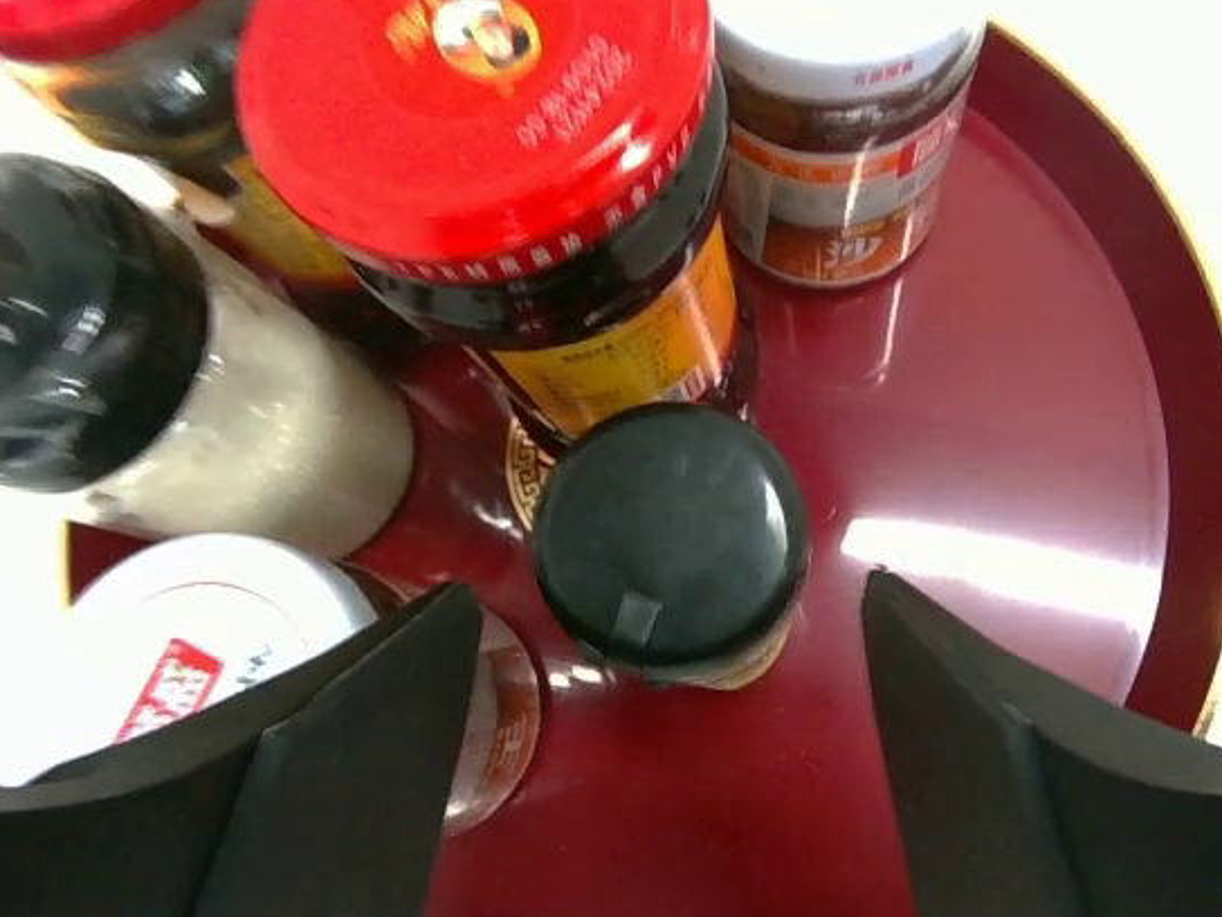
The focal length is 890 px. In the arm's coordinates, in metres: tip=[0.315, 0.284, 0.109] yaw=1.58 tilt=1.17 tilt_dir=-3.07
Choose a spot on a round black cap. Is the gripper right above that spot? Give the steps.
Round black cap: at (672, 522)
Going straight down, the gripper lands at: (668, 598)
Error right in the image ≈ 0.006 m
Error up in the image ≈ 0.006 m
Image right, in the arm's axes = (cos(yaw), sin(yaw)) = (cos(1.58), sin(1.58)) = (-0.009, 1.000)
Image up, in the arm's axes = (-sin(yaw), cos(yaw)) = (-1.000, -0.009)
Move = error right · image right + error up · image up = 0.006 · (-0.009, 1.000) + 0.006 · (-1.000, -0.009) = (-0.006, 0.006) m
New position = tip + move = (0.315, 0.284) + (-0.006, 0.006) = (0.309, 0.290) m
Length of the move = √((-0.006)² + 0.006²) = 0.008 m
Lined up (within 0.02 m)? 0.008 < 0.02, so yes
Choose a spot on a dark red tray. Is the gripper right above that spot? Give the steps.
Dark red tray: at (1005, 421)
Going straight down, the gripper lands at: (668, 598)
Error right in the image ≈ 0.077 m
Error up in the image ≈ 0.059 m
Image right, in the arm's axes = (cos(yaw), sin(yaw)) = (cos(1.58), sin(1.58)) = (-0.009, 1.000)
Image up, in the arm's axes = (-sin(yaw), cos(yaw)) = (-1.000, -0.009)
Move = error right · image right + error up · image up = 0.077 · (-0.009, 1.000) + 0.059 · (-1.000, -0.009) = (-0.060, 0.076) m
New position = tip + move = (0.315, 0.284) + (-0.060, 0.076) = (0.255, 0.360) m
Length of the move = √((-0.060)² + 0.076²) = 0.097 m
Lined up (within 0.02 m)? 0.097 ≥ 0.02, so no
